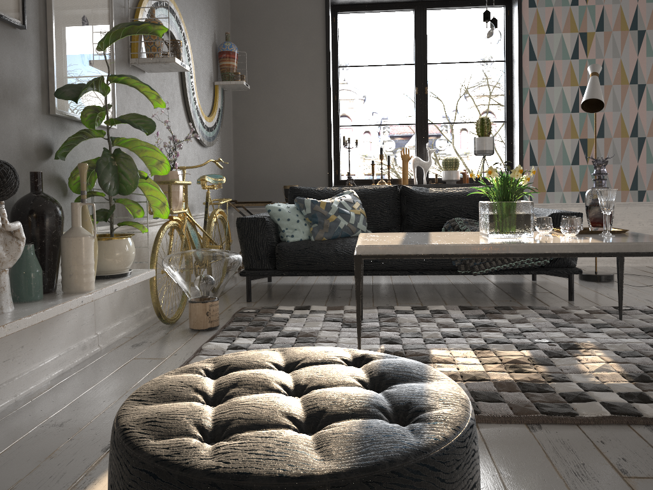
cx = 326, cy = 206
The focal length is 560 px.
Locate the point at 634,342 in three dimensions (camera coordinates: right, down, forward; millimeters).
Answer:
(1424, 630, 2605)

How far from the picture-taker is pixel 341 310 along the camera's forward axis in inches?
135

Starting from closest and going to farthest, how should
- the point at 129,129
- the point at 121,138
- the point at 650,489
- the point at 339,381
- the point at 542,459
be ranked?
the point at 339,381 < the point at 650,489 < the point at 542,459 < the point at 121,138 < the point at 129,129

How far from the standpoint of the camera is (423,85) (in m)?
5.55

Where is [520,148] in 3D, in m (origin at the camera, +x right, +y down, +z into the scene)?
(1.81, -0.54, 5.27)

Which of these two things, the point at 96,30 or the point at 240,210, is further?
the point at 240,210

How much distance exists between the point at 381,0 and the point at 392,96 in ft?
102

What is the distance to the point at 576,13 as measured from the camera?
17.2 feet

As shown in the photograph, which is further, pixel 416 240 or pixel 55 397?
pixel 416 240

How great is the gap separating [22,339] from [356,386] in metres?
1.57

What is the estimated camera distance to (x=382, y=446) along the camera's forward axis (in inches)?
35.4

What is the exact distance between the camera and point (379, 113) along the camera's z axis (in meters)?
36.0

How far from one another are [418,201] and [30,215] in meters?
2.86

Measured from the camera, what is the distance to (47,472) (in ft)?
5.03

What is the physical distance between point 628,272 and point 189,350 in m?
3.93

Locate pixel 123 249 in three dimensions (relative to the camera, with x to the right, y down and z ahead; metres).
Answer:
(-0.87, 0.19, 2.42)

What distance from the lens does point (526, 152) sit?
5302 mm

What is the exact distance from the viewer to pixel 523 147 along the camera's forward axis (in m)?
5.30

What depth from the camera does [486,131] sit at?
5.27 m

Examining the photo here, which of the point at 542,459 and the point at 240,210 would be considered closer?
the point at 542,459

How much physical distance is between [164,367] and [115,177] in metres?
0.84

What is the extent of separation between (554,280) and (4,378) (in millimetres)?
3884

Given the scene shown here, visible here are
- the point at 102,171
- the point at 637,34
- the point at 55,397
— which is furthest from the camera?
the point at 637,34
